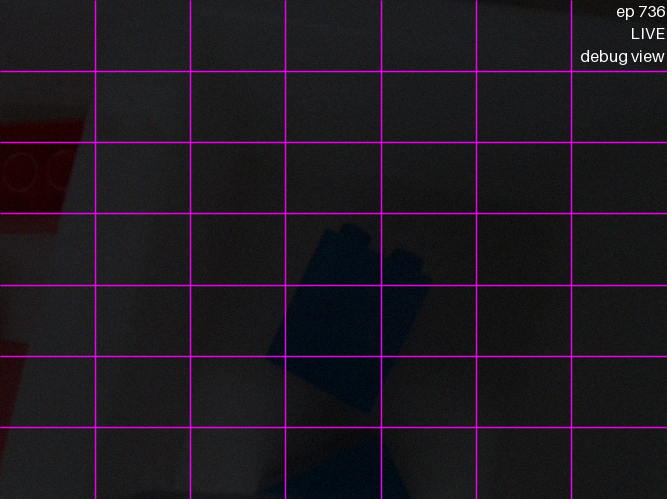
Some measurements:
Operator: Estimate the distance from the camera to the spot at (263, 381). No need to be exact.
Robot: 182 mm
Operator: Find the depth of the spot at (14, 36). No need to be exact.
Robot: 142 mm
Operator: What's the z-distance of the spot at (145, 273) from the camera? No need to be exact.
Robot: 115 mm
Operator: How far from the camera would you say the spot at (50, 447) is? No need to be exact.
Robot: 105 mm
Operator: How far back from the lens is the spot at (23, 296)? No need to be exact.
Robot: 187 mm
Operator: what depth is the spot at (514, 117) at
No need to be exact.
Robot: 142 mm
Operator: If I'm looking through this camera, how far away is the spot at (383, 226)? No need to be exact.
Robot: 194 mm
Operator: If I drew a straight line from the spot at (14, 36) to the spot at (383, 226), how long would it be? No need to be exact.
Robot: 123 mm
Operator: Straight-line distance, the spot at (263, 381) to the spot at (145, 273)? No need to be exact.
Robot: 79 mm
